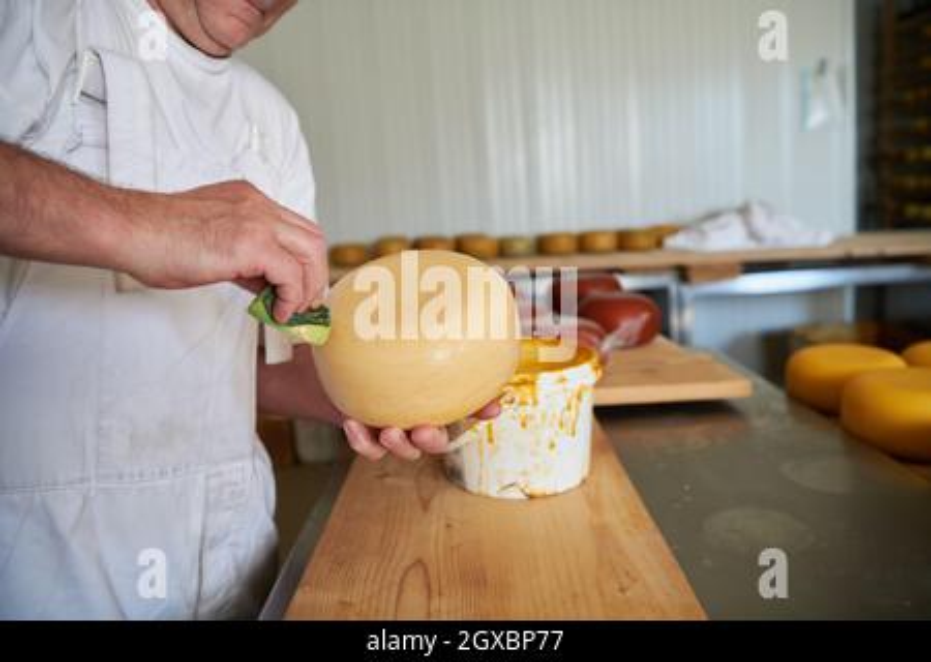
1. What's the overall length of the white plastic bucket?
0.25m
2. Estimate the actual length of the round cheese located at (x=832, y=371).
0.20m
